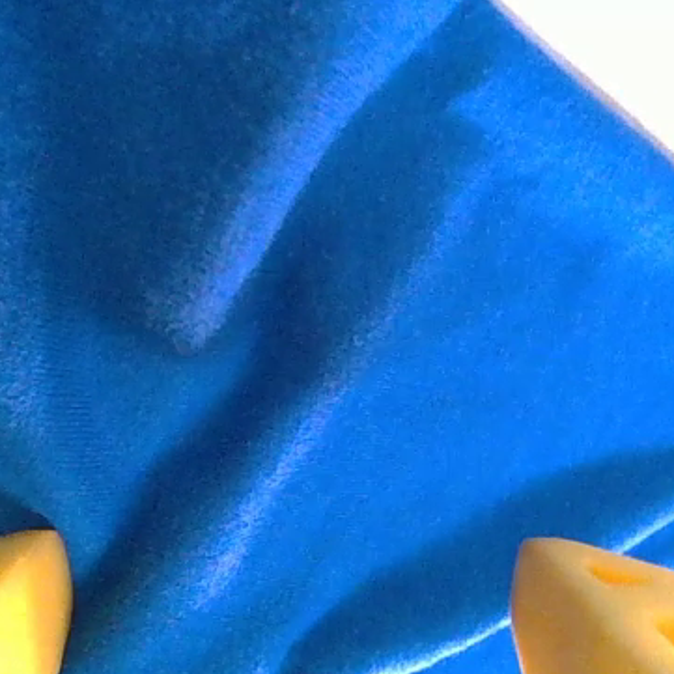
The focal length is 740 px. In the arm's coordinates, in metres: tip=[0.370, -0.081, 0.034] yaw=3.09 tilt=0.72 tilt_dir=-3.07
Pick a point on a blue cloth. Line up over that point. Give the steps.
Blue cloth: pixel (152, 219)
Going straight down, the gripper lands at: (222, 518)
Offset right in the image ≈ -0.005 m
Offset up in the image ≈ 0.044 m
Image right, in the arm's axes = (cos(yaw), sin(yaw)) = (cos(3.09), sin(3.09)) = (-0.999, 0.052)
Image up, in the arm's axes = (-sin(yaw), cos(yaw)) = (-0.052, -0.999)
Move = offset right × image right + offset up × image up = -0.005 × (-0.999, 0.052) + 0.044 × (-0.052, -0.999) = (0.003, -0.044) m
New position = tip + move = (0.370, -0.081) + (0.003, -0.044) = (0.373, -0.125) m
Length of the move = √(0.003² + (-0.044)²) = 0.044 m
Already lined up (within 0.02 m)? 0.044 ≥ 0.02, so no
